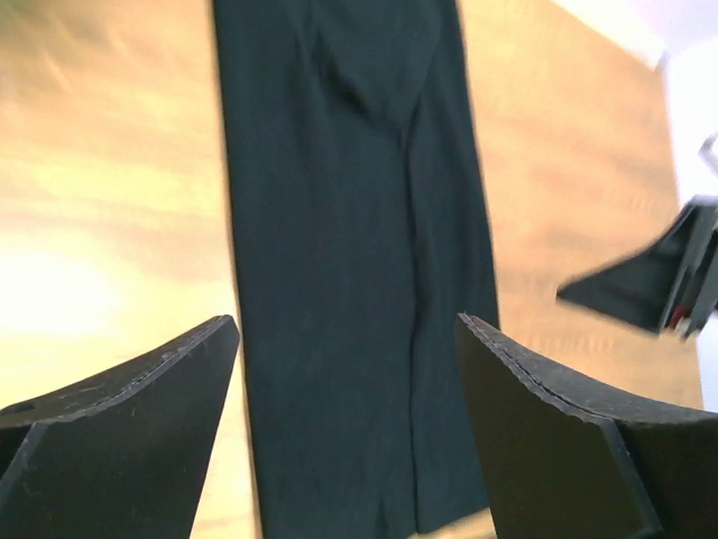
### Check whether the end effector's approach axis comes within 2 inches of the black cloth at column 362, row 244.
No

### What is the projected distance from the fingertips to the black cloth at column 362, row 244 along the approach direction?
6.7 inches

